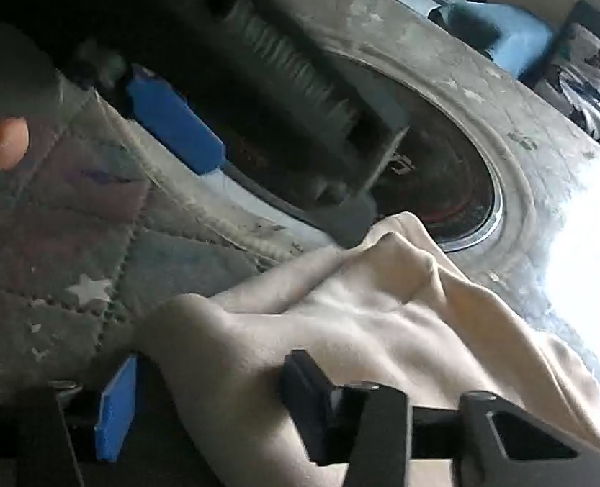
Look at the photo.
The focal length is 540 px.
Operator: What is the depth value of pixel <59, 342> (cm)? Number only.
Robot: 18.0
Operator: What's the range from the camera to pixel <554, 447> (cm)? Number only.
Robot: 7.5
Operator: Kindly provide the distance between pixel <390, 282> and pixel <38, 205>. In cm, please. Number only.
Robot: 16.1
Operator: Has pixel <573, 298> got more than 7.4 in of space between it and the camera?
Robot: yes
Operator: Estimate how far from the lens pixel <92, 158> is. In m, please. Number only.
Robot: 0.256
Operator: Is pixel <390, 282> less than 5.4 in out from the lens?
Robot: no
